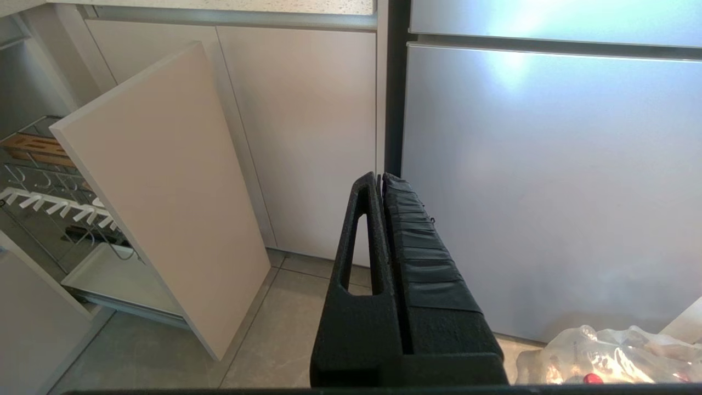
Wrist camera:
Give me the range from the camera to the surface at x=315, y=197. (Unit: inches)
34.8
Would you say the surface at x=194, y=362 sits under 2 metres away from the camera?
yes
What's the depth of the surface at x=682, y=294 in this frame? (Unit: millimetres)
668
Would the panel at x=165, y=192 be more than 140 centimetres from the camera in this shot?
no
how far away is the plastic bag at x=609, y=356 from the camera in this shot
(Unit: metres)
0.711
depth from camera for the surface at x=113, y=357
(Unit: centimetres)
93.5
